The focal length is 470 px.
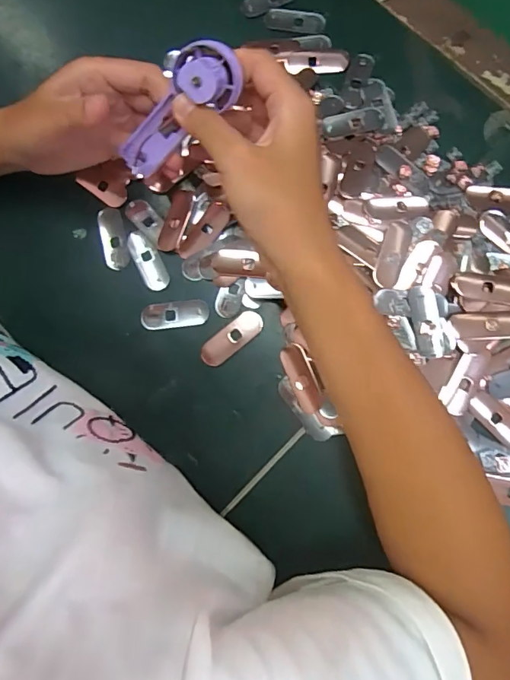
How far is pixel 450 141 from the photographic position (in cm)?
34.4

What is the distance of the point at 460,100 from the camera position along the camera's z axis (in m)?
0.35

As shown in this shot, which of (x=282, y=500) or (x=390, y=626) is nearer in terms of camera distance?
(x=390, y=626)

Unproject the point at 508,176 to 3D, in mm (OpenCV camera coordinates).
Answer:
(194, -126, 341)

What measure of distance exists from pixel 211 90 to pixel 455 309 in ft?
0.72

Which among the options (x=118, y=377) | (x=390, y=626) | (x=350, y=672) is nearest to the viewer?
(x=350, y=672)

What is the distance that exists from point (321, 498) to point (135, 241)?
229 mm

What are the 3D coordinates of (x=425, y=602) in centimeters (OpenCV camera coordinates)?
(8.6, 12.8, 26.0)

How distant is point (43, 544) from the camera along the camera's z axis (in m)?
0.22

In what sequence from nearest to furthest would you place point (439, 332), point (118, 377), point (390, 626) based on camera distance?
point (390, 626) → point (439, 332) → point (118, 377)

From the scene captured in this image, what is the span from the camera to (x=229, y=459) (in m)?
0.35

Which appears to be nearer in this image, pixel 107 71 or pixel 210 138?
pixel 210 138

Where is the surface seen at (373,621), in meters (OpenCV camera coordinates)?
(0.057, 0.129, 0.248)

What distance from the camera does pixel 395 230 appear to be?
0.33m

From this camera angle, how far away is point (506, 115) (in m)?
0.34

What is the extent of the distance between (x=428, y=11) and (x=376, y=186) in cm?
16.6

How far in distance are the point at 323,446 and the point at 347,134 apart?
0.23 meters

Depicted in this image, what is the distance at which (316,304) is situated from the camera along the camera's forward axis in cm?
24.7

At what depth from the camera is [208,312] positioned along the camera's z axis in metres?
0.35

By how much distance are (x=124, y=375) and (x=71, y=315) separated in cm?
6.1

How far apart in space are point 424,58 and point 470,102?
2.02 inches

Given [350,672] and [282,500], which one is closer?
[350,672]

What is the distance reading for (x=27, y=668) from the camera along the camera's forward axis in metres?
0.18
